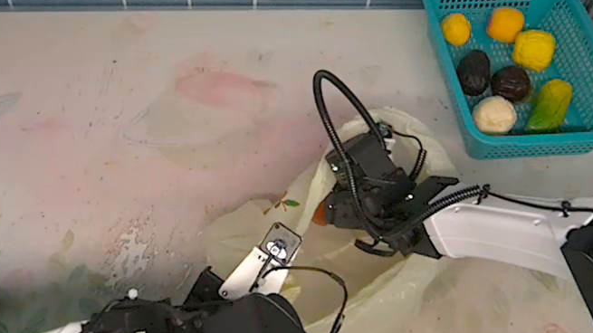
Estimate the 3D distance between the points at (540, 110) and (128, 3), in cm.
75.7
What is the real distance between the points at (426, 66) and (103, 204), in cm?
59.1
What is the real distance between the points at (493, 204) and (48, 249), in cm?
62.3
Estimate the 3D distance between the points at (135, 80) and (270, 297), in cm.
65.7
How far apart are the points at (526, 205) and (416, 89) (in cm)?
55.4
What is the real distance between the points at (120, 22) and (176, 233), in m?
0.454
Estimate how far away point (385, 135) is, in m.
0.866
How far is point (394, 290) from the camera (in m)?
0.719
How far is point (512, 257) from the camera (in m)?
0.595
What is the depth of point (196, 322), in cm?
54.6
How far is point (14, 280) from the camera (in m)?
0.909
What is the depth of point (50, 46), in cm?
119.3
